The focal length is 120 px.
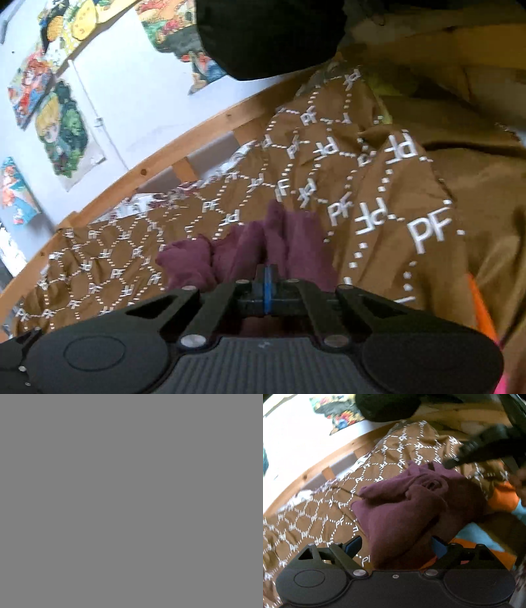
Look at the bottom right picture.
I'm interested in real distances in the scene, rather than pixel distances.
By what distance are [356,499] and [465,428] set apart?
51.6cm

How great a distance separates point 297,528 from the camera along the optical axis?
0.326m

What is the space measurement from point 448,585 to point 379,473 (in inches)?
15.63

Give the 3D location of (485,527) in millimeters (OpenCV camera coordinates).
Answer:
(148, 33, 163)

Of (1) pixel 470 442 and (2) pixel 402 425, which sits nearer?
(1) pixel 470 442

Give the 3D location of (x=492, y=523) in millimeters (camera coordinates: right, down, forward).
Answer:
(164, 28, 161)

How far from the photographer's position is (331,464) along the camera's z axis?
1.666 feet

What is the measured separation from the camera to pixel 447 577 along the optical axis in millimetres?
51

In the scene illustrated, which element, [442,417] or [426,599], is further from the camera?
[442,417]

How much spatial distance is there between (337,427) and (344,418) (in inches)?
2.49

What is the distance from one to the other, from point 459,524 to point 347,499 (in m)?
0.324

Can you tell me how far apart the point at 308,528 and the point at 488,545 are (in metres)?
0.493

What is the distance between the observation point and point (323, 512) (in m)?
0.374

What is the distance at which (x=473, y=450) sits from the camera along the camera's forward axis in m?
0.110

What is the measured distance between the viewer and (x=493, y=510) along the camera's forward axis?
172 mm

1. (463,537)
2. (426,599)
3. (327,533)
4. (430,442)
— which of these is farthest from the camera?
(430,442)

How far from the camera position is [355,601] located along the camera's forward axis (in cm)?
3.8

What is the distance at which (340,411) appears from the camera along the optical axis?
0.449 meters

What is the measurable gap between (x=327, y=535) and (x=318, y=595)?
12.59 inches

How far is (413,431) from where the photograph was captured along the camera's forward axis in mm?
407

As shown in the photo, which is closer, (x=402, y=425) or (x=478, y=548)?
(x=478, y=548)

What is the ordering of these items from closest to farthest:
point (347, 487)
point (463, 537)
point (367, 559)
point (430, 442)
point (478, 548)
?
point (478, 548)
point (463, 537)
point (367, 559)
point (430, 442)
point (347, 487)

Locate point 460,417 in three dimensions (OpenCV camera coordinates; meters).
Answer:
(0.264, -0.367, 0.353)
